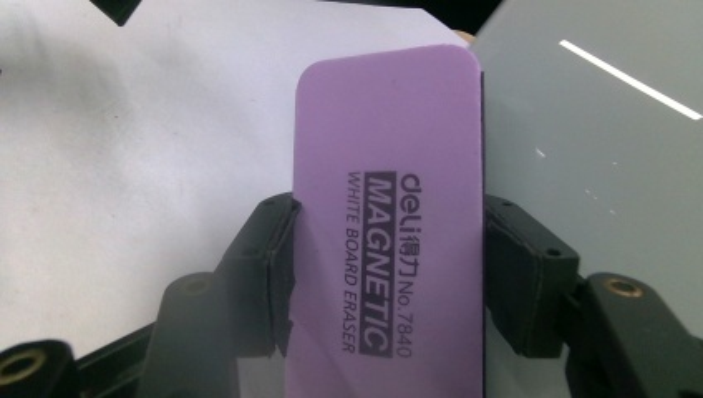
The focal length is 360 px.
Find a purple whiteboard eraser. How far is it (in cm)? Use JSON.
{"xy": [387, 300], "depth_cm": 7.7}
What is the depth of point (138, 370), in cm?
5.9
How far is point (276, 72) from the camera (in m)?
0.26
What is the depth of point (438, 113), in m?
0.08
